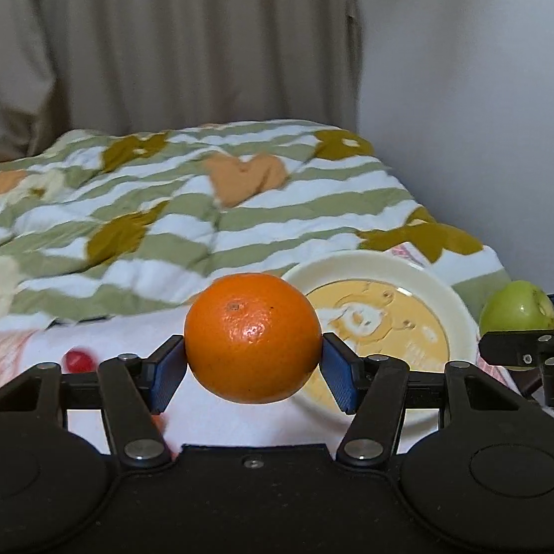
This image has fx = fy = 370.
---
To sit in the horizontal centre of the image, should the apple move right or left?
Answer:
Left
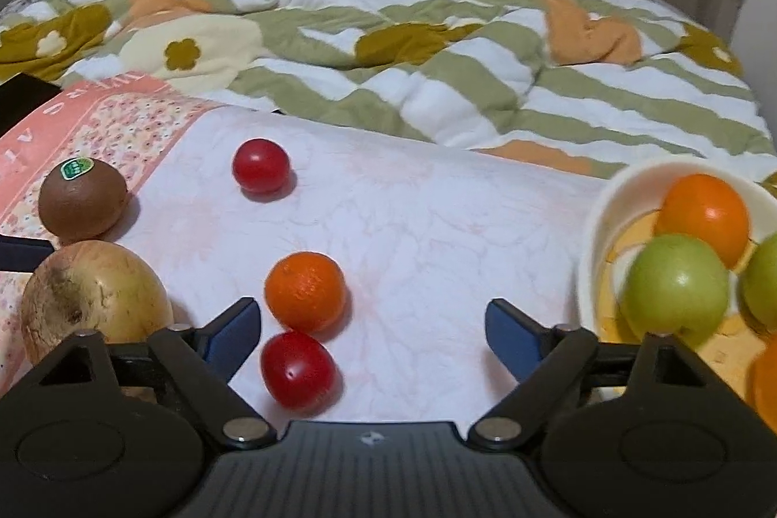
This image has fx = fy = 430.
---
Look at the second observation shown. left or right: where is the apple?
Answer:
Left
